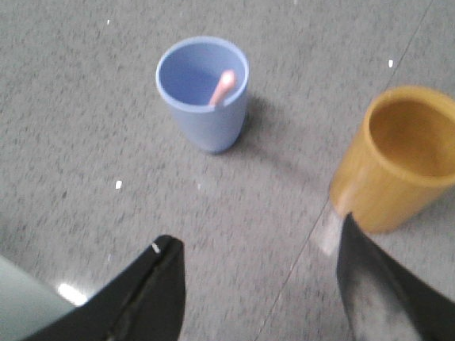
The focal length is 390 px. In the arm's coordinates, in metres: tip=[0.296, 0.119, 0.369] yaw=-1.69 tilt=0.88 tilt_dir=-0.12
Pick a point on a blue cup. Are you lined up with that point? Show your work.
Blue cup: at (191, 67)
Where the gripper would land if lowered vertically: (260, 338)
Error right in the picture ≈ -0.059 m
Error up in the picture ≈ 0.221 m
Picture right, in the arm's axes = (cos(yaw), sin(yaw)) = (cos(-1.69), sin(-1.69)) = (-0.119, -0.993)
Picture up, in the arm's axes = (-sin(yaw), cos(yaw)) = (0.993, -0.119)
Move = error right · picture right + error up · picture up = -0.059 · (-0.119, -0.993) + 0.221 · (0.993, -0.119) = (0.226, 0.032) m
Target = tip + move = (0.296, 0.119) + (0.226, 0.032) = (0.522, 0.151) m
Distance to move = √(0.226² + 0.032²) = 0.228 m
Lined up (within 0.02 m)? 0.228 ≥ 0.02, so no
